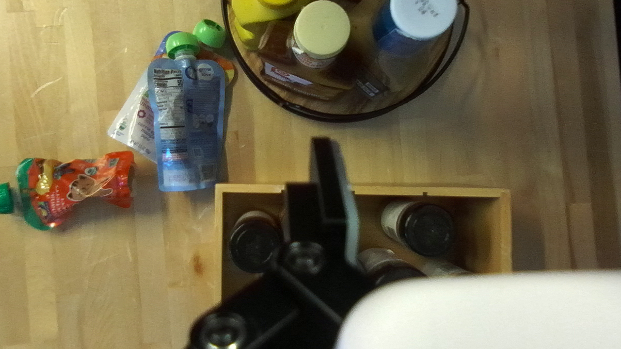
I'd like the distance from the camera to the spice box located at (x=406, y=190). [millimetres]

approximately 479 millimetres

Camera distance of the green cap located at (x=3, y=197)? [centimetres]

approximately 49.6 centimetres

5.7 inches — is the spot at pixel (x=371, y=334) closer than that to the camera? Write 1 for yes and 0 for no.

1

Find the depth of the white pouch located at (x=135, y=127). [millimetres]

approximately 515 millimetres

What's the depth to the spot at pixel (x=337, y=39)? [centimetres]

approximately 33.4 centimetres

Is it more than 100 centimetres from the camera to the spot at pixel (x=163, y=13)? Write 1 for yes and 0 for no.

0

